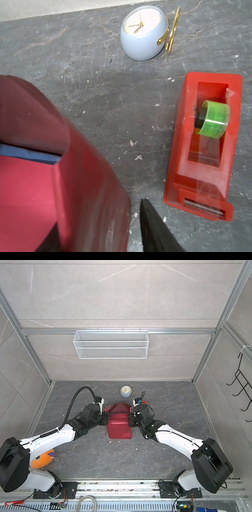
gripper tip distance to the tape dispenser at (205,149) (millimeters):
115
